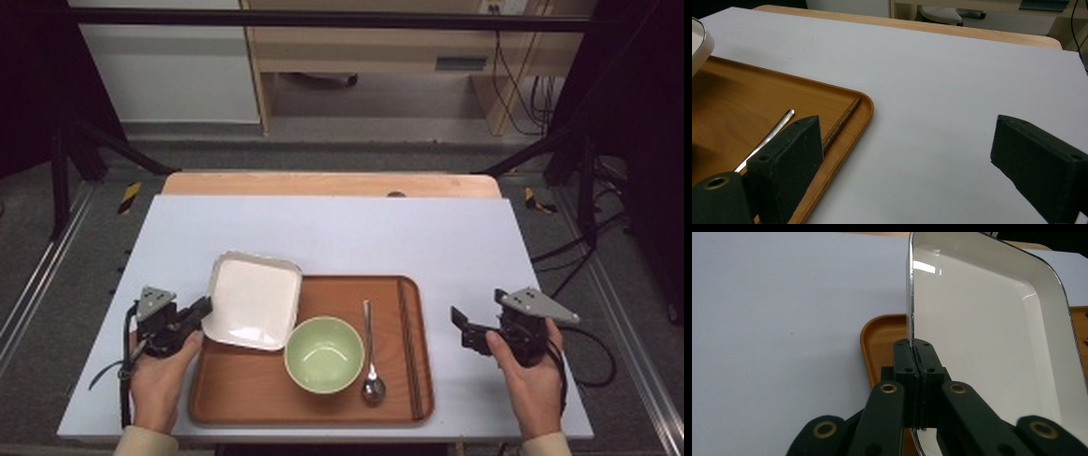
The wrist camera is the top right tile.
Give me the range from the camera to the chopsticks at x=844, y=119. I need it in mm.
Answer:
227
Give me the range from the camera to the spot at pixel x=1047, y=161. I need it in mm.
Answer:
69
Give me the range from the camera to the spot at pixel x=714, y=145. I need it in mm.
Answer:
217
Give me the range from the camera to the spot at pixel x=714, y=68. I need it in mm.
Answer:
330
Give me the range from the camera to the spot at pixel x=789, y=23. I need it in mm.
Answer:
457
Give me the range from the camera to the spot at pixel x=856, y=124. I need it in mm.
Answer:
229
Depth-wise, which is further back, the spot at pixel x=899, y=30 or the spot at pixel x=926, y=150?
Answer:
spot at pixel x=899, y=30
